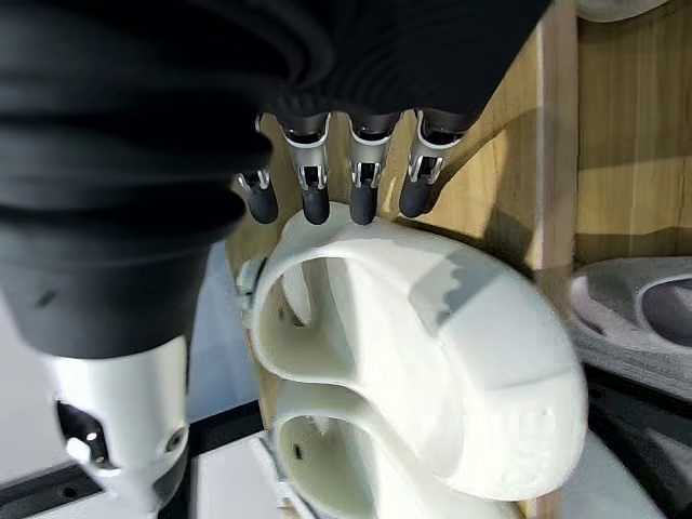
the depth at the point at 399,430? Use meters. Approx. 0.196 meters.
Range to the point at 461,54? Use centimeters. Approx. 6.4 centimeters.
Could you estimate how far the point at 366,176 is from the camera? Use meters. Approx. 0.135 meters.
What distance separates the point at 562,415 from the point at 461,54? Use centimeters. Approx. 11.3 centimeters.
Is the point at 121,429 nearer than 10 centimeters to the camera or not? Yes.
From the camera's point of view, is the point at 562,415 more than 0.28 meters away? No.
